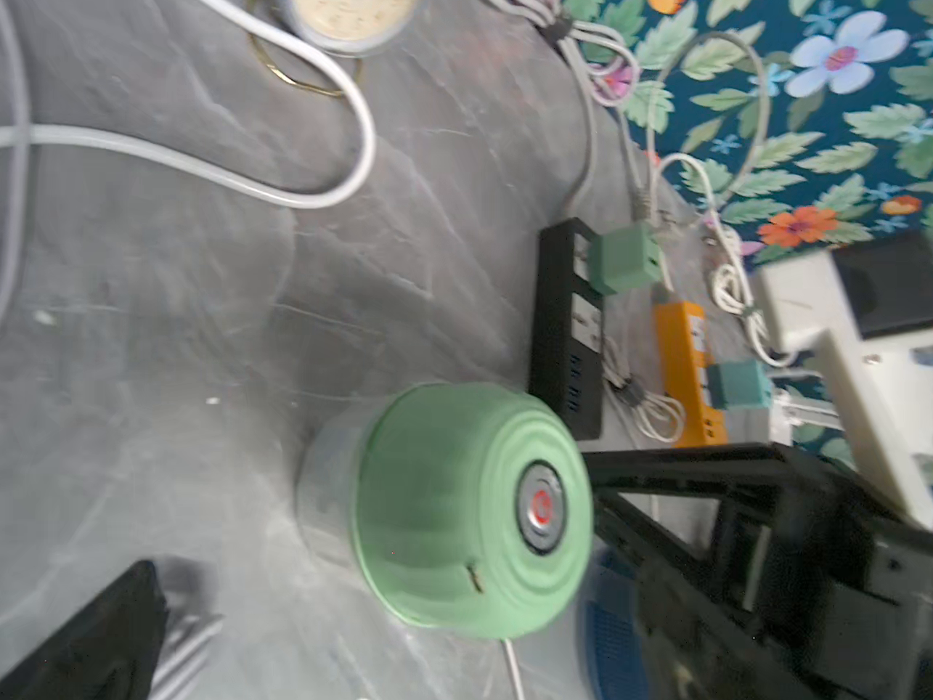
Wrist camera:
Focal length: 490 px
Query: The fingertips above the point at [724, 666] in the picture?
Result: Yes.
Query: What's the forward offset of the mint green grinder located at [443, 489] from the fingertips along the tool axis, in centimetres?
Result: That'd be 4.2 centimetres.
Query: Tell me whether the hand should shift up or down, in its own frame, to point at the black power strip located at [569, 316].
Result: For pointing at the black power strip located at [569, 316], the required vertical shift in the tool frame is down.
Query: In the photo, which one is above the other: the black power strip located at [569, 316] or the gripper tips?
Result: In the photo, the black power strip located at [569, 316] is above the gripper tips.
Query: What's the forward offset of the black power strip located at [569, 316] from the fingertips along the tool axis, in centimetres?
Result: That'd be 24.9 centimetres.
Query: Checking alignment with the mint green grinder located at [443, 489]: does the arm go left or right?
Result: For the mint green grinder located at [443, 489], it's right.
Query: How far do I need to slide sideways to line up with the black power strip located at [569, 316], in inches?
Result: Around 4.6 inches right.
